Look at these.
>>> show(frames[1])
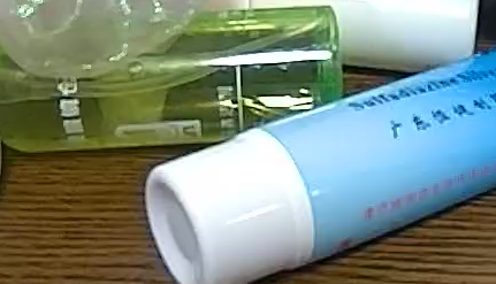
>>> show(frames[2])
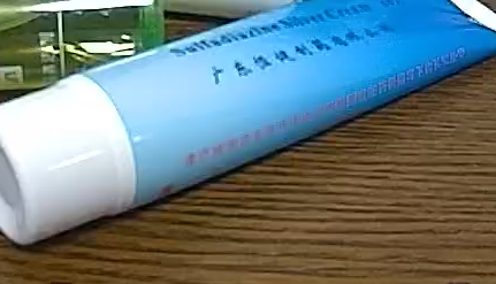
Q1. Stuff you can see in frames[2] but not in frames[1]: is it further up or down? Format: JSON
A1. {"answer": "down"}

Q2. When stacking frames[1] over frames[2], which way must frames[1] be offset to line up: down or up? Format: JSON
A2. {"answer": "up"}

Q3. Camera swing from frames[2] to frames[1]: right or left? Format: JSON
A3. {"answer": "left"}

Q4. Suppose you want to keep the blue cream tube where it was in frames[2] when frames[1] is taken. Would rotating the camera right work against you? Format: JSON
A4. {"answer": "no"}

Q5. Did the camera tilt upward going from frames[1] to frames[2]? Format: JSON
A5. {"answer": "no"}

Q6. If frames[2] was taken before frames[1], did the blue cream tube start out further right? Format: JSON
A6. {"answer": "no"}

